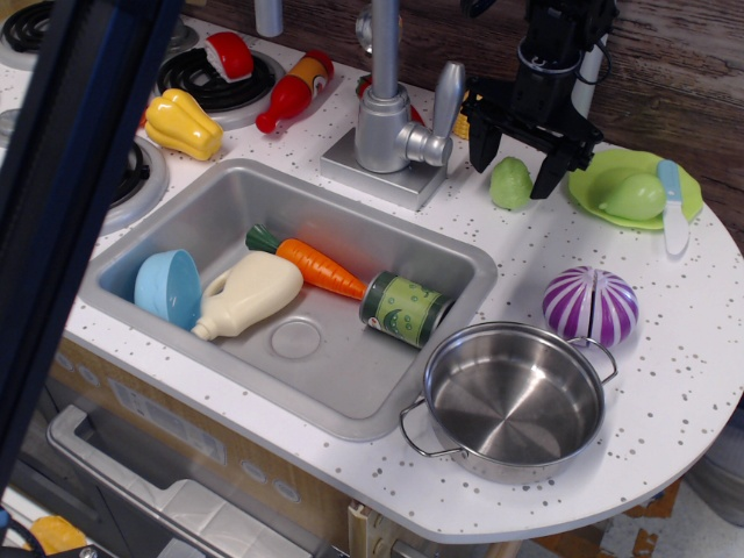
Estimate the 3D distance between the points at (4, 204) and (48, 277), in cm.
2.0
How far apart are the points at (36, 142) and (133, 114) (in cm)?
2.4
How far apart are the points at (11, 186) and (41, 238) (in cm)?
1.5
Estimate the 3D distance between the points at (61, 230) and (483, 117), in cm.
37.6
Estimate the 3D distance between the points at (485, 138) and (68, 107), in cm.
38.5
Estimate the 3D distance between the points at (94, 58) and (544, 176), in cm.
38.9
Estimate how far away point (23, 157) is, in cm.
17.0
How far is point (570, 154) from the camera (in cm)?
48.1
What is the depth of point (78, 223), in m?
0.178
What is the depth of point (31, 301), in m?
0.177
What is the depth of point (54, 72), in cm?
16.6
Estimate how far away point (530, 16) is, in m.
0.443
